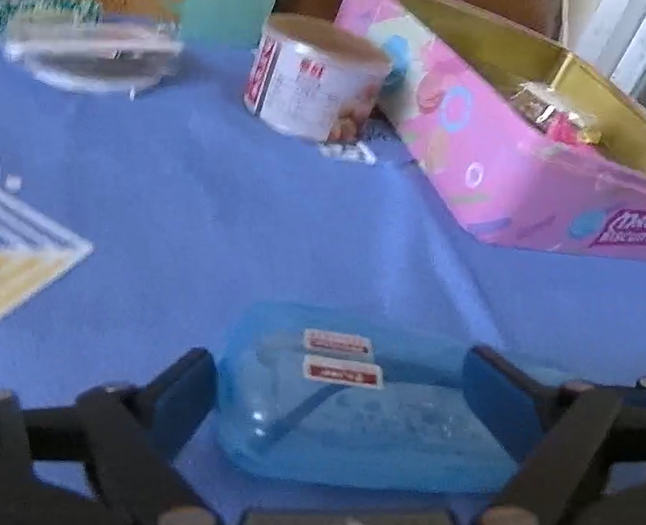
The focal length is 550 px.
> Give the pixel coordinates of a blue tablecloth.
203,227
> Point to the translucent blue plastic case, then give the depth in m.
357,410, 0.14 m
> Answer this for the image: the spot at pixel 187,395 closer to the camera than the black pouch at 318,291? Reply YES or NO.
The camera can't see the black pouch from here.
